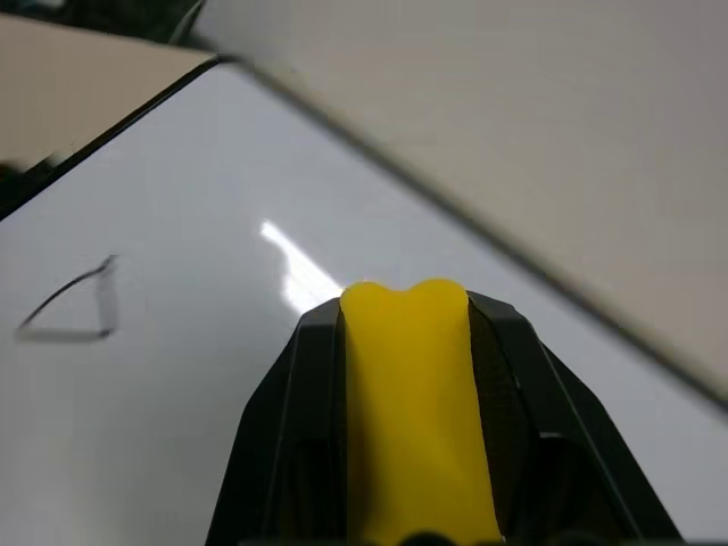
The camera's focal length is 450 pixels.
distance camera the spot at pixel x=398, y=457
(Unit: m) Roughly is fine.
0.08
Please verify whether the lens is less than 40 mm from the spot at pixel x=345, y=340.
no
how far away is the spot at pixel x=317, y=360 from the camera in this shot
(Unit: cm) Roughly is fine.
7
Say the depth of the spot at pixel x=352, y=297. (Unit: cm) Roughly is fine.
10
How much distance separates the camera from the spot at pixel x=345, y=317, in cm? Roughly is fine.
9
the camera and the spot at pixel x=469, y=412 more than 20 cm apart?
no
